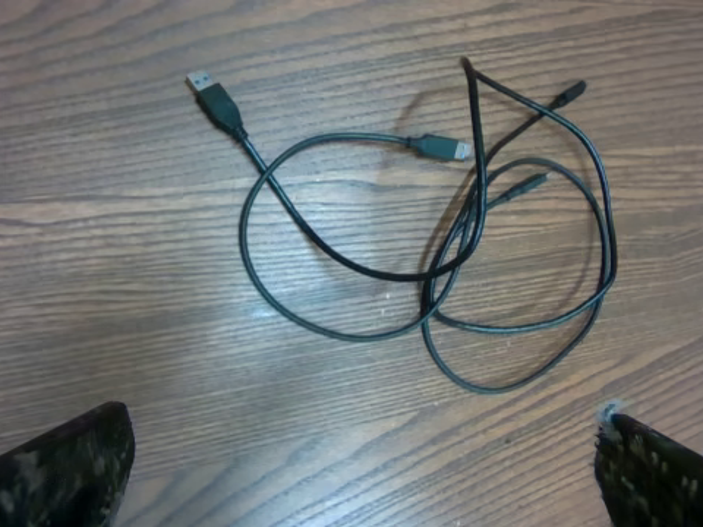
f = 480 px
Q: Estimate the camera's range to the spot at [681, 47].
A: 400 mm
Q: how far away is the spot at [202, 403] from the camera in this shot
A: 281 mm
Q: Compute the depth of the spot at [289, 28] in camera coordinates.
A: 308 mm
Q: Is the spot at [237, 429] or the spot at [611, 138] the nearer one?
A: the spot at [237, 429]
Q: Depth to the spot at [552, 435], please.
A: 342 mm
